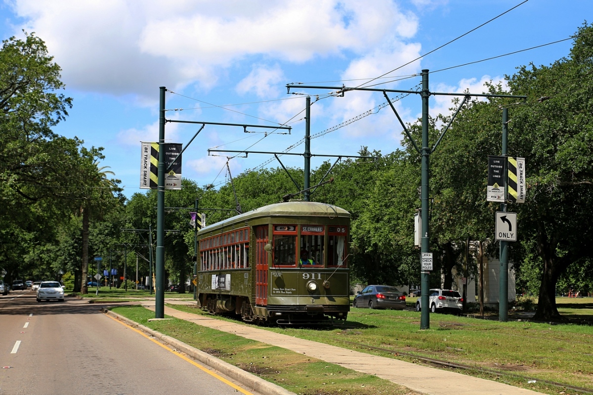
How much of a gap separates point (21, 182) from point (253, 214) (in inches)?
787

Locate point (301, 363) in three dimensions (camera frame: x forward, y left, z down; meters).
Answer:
(12.01, -0.08, 2.89)

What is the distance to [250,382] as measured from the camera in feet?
34.1

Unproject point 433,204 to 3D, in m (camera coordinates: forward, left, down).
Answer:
(37.03, -7.36, 0.40)

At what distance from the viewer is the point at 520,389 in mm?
9234

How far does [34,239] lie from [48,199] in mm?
36869

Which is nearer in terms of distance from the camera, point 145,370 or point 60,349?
point 145,370

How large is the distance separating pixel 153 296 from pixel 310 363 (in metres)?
51.1

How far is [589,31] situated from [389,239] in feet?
66.1

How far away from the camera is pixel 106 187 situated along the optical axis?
44562 mm

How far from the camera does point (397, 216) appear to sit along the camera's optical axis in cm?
4547

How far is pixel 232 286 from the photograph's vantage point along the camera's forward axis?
24.4 m

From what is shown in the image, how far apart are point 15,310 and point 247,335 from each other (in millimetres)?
24428

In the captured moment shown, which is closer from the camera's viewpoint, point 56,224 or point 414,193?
point 414,193

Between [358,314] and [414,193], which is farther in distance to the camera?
[414,193]

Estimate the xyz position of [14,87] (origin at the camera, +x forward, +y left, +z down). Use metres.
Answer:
(36.91, 15.17, -5.89)

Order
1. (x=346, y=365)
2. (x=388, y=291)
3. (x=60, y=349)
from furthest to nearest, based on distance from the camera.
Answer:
(x=388, y=291)
(x=60, y=349)
(x=346, y=365)

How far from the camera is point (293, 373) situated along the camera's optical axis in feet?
36.2

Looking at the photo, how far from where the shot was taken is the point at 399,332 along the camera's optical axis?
19562mm

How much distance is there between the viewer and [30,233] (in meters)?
61.4

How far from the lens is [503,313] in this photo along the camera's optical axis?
2634 cm

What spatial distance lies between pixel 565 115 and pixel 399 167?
79.6ft

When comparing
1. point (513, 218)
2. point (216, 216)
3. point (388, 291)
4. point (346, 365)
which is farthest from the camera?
point (216, 216)
